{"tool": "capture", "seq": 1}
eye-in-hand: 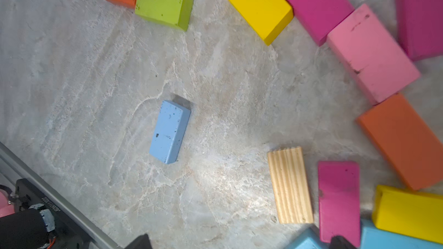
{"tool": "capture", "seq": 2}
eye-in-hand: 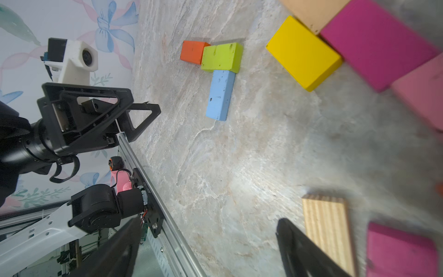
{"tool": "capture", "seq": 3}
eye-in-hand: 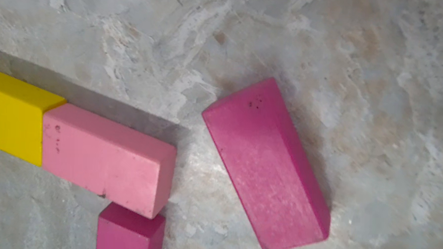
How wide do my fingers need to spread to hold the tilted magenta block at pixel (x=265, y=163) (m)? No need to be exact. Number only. 0.03
